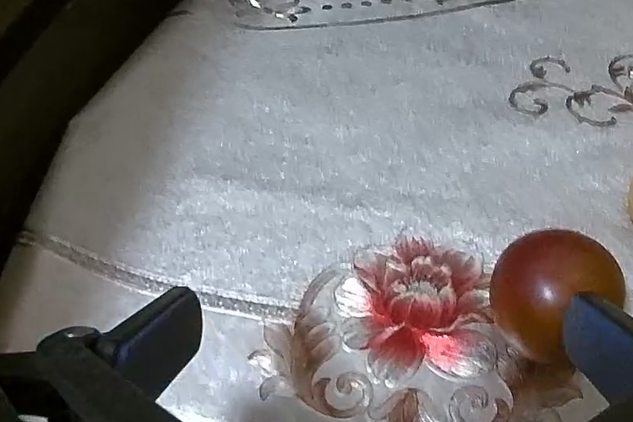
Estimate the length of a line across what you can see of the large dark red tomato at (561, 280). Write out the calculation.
Actual size ≈ 3.9 cm
Opposite edges: (505, 335), (599, 244)
Apparent size = sqrt((599 - 505)^2 + (335 - 244)^2) = 131 px
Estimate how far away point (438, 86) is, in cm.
26.2
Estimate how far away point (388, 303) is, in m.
0.198
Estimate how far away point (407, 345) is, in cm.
18.7
